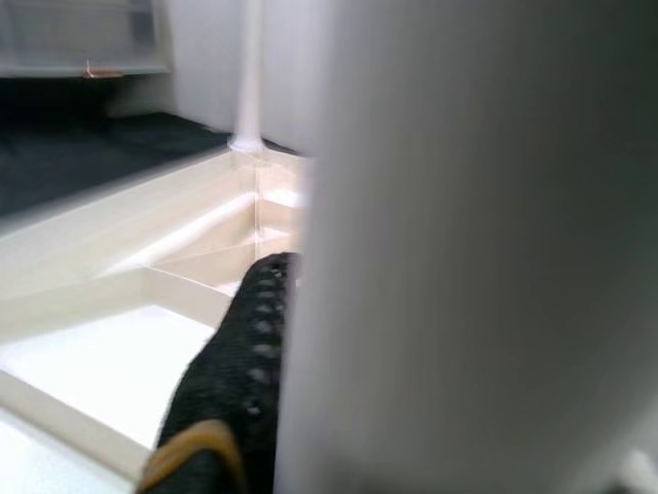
The surface at x=640, y=216 lies at roughly 5.0 cm from the camera.
The surface at x=78, y=219 lies at roughly 34.0 cm from the camera.
The surface at x=532, y=80 lies at roughly 4.7 cm from the camera.
The surface at x=150, y=317 lies at roughly 27.0 cm from the camera.
The surface at x=371, y=50 lies at roughly 5.1 cm from the camera.
The surface at x=323, y=419 lies at roughly 6.7 cm from the camera.
